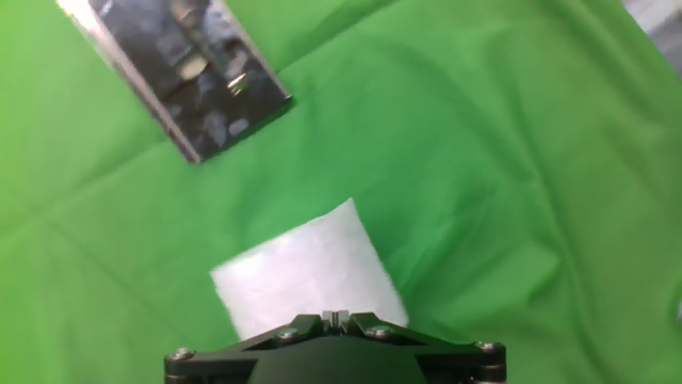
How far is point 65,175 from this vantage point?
403 millimetres

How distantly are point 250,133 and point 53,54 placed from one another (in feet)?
0.572

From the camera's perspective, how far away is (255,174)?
40.4 cm

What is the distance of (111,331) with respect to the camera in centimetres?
40.8

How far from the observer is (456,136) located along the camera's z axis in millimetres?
402

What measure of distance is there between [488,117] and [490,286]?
0.463 ft

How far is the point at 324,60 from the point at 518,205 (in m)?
0.202

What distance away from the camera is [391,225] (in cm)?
40.5

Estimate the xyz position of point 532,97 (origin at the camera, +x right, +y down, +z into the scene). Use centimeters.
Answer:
(15.6, -7.5, 40.2)

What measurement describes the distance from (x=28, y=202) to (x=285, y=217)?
21.4 cm

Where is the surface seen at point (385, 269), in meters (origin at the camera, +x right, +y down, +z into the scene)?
(0.035, 0.069, 0.406)

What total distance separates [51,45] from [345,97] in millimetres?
246

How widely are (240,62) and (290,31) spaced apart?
1.92 inches

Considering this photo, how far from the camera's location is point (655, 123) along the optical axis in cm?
39.9

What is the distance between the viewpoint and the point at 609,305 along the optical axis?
40.8 centimetres

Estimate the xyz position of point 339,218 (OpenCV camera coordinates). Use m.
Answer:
(-0.003, 0.021, 0.339)

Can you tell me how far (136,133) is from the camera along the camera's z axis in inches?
15.82

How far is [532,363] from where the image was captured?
1.342 ft
